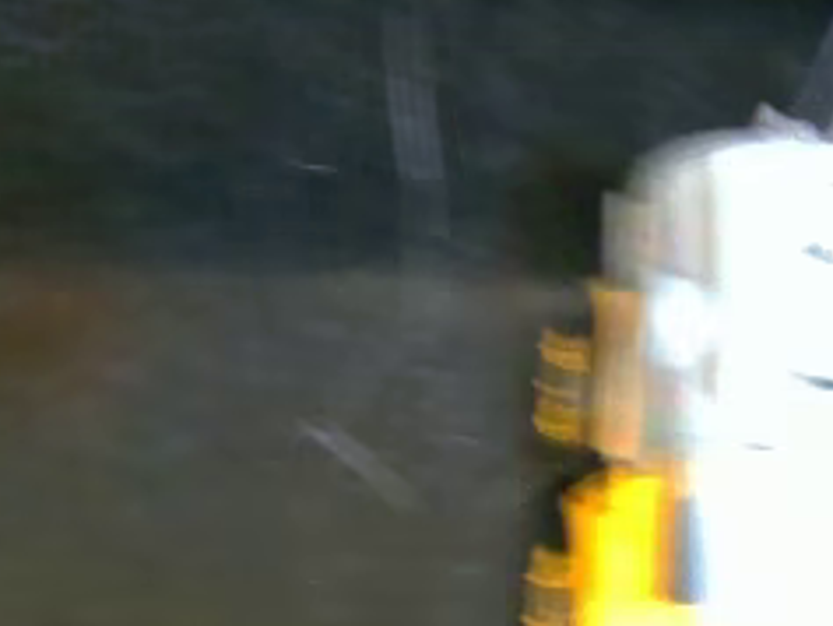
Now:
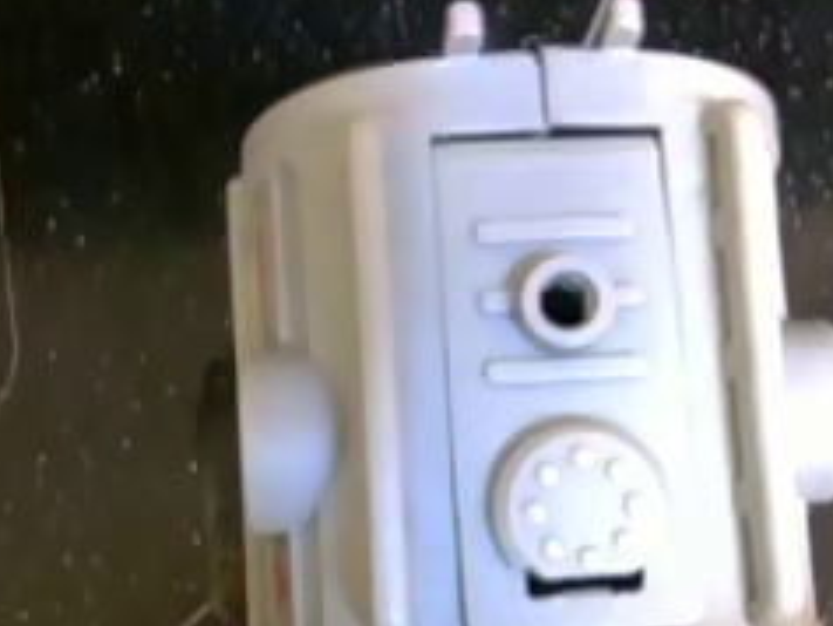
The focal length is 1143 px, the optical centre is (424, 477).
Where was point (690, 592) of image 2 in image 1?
out of view
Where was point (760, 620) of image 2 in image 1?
out of view
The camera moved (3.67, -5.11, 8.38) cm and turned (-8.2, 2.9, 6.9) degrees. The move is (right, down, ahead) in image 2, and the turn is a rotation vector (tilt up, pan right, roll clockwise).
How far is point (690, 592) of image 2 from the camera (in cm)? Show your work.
Match in image 1: out of view, so can't triangulate
Depth by eye: about 8.2 cm
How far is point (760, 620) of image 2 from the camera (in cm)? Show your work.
Match in image 1: out of view, so can't triangulate
Depth by eye: about 8.3 cm
